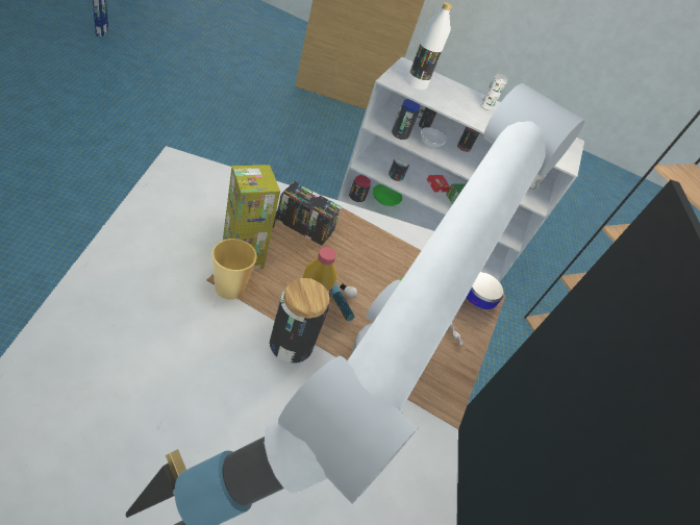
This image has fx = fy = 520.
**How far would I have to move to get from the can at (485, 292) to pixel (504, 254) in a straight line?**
141.5 cm

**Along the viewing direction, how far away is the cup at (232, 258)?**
98.0 cm

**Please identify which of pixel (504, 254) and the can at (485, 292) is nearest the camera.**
the can at (485, 292)

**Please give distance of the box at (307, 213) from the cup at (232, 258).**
20.6 cm

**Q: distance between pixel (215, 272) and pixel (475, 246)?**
52.9 cm

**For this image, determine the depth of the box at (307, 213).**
110.1 cm

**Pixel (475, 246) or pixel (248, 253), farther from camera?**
pixel (248, 253)

